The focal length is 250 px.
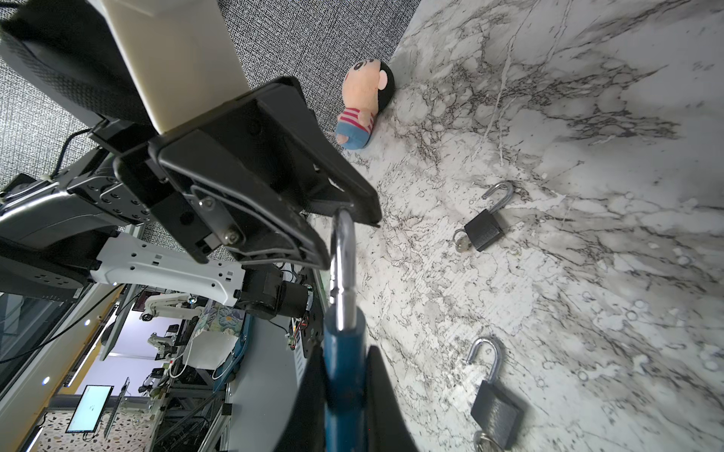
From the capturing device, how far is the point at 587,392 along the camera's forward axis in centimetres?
16.2

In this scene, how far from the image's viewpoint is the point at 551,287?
0.20 meters

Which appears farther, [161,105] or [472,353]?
[472,353]

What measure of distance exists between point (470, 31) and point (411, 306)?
15.36 inches

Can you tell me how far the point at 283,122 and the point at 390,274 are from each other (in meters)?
0.28

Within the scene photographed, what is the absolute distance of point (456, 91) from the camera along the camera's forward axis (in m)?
0.37

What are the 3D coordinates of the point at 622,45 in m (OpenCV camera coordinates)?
(0.227, -0.134, 0.211)

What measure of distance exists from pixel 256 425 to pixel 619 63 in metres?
0.77

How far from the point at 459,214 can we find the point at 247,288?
0.36 metres

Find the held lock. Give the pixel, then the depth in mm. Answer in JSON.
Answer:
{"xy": [344, 364], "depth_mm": 72}

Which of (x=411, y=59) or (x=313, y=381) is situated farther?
(x=411, y=59)

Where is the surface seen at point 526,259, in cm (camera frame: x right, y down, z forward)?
(15.1, 3.5, 21.7)

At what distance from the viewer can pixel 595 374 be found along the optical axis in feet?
0.53

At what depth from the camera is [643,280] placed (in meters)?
0.16

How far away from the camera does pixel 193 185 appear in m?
0.11

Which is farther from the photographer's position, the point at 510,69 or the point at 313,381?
the point at 510,69

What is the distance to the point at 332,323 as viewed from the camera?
2.96 inches

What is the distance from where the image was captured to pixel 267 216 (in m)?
0.10
